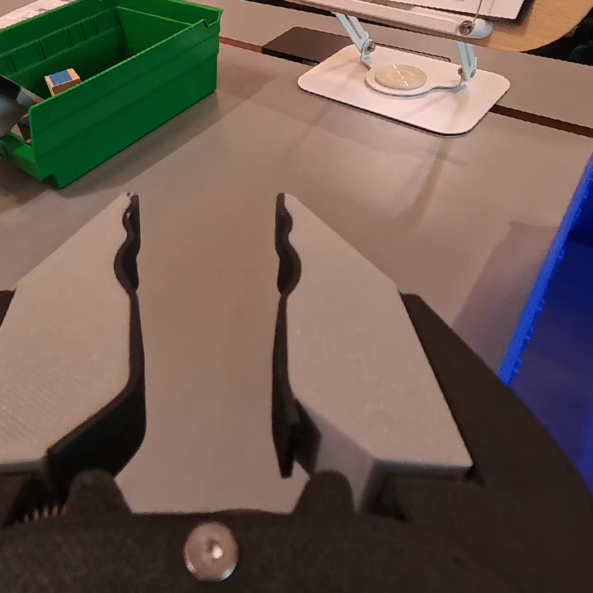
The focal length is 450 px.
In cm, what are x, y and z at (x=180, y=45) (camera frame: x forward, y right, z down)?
(46.5, -13.3, -28.6)

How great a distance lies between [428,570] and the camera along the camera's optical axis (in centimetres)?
5.6

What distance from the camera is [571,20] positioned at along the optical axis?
0.389 metres

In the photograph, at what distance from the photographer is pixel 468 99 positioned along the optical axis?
1.861 feet

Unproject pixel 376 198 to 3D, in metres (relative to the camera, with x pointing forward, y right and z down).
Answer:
(0.451, 0.070, -0.097)

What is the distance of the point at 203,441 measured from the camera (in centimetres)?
29.5

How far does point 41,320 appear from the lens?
78mm

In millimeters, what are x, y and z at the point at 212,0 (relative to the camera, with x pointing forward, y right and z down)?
(793, -165, -573)

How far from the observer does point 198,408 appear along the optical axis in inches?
12.12

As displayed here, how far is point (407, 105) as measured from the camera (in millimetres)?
557

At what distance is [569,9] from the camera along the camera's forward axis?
1.266 feet

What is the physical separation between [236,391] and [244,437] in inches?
1.25

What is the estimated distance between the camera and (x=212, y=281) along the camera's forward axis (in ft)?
1.229
